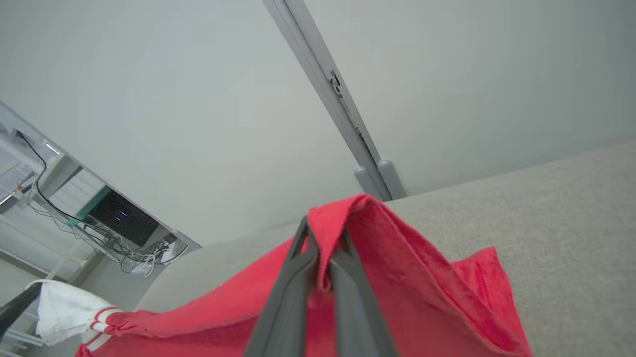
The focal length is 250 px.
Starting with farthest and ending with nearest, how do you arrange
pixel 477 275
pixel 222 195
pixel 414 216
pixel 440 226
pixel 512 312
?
pixel 222 195
pixel 414 216
pixel 440 226
pixel 477 275
pixel 512 312

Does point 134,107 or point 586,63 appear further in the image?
point 134,107

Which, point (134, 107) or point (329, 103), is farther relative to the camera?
point (134, 107)

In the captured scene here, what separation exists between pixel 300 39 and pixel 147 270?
5.929 feet

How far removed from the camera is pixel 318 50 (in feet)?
1.638

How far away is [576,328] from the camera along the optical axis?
0.173 m

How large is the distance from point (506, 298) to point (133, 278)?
2125mm

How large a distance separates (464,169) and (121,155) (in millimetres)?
1109

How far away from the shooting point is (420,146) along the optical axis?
595 mm

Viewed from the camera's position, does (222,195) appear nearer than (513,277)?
No

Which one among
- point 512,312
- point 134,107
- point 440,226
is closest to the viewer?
point 512,312

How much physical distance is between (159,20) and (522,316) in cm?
77.1

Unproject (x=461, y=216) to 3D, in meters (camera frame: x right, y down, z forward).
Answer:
(0.175, 0.022, 0.300)

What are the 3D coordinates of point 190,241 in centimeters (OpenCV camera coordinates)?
(-62.2, 20.8, 119.7)

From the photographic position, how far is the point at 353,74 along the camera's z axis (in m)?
0.513

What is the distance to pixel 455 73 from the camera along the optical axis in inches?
18.45

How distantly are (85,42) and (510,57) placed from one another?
3.107 feet

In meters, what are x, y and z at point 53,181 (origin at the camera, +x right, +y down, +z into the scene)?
(-1.455, -0.097, 1.301)

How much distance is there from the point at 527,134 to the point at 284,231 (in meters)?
0.553

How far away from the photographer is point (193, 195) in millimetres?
949

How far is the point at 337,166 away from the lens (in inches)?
27.53

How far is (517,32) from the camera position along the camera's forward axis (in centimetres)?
40.1

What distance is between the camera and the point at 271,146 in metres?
0.697
